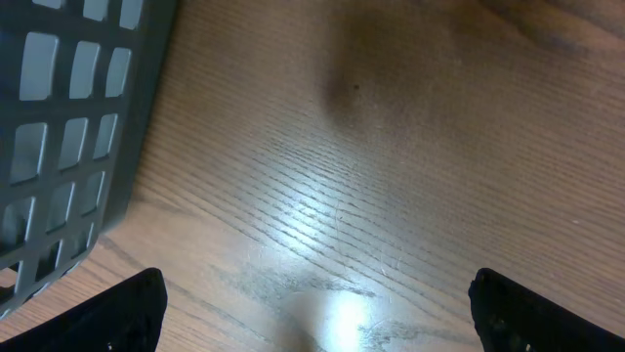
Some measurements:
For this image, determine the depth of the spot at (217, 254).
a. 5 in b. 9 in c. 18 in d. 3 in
b. 9 in

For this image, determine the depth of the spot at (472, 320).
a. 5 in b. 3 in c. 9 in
c. 9 in

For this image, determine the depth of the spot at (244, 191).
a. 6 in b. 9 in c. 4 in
b. 9 in

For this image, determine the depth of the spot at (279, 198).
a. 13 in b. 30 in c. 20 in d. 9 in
d. 9 in

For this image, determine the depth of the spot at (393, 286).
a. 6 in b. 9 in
b. 9 in

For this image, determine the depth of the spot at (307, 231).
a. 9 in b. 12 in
a. 9 in

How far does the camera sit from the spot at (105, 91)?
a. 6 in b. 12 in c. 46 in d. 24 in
a. 6 in

